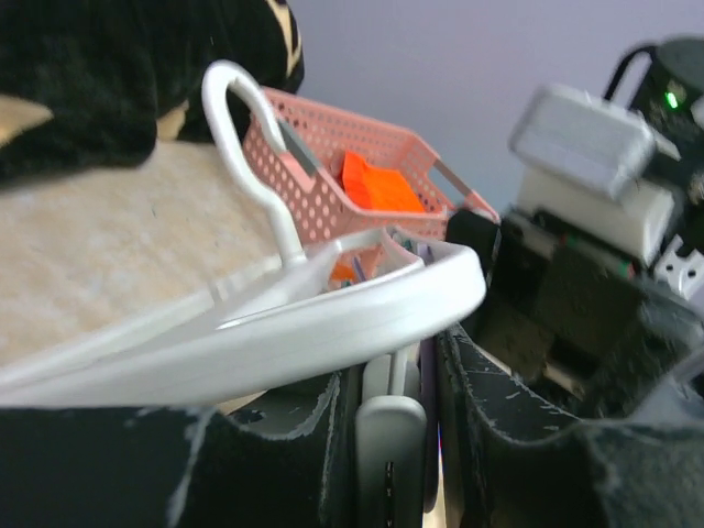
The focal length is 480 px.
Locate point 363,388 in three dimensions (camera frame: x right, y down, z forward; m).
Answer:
(0.003, 0.027, 0.104)

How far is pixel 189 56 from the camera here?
43.7 cm

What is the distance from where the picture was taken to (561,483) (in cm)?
4.2

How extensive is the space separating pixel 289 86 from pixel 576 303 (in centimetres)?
50.5

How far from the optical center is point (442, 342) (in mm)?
115

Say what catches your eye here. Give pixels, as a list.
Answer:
- hanger (292, 331)

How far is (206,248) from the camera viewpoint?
0.423 meters

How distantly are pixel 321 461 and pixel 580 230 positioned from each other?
0.526 feet

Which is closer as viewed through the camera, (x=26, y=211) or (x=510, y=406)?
(x=510, y=406)

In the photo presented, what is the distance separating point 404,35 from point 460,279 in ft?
2.497

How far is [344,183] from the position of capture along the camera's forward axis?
61.9 centimetres

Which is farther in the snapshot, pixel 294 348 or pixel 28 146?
pixel 28 146

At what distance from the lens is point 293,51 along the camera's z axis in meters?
0.576

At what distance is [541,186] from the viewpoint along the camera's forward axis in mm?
188

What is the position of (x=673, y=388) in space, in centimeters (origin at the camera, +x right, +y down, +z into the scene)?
(51.8, 20.2, 71.0)

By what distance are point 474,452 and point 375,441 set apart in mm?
31

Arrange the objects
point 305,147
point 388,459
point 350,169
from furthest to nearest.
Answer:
point 350,169
point 305,147
point 388,459

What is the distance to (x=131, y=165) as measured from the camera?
17.63 inches
